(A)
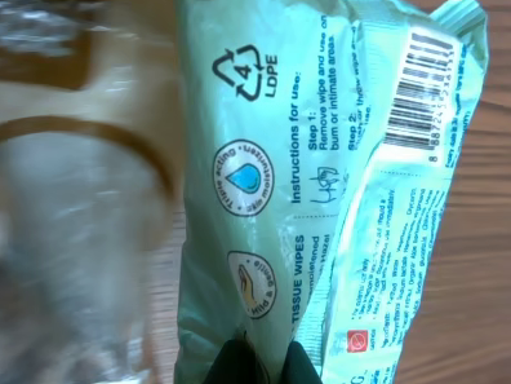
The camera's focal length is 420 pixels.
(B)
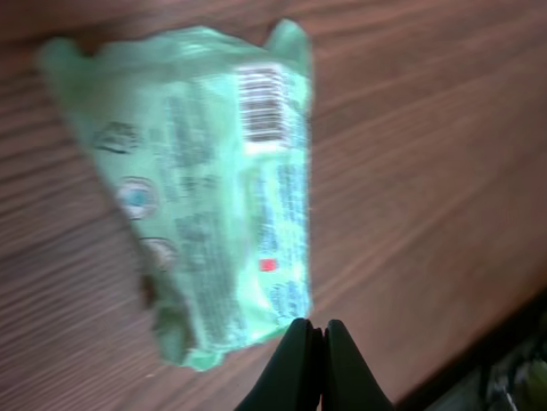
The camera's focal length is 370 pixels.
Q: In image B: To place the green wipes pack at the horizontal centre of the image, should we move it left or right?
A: Right.
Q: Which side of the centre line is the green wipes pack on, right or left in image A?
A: Right.
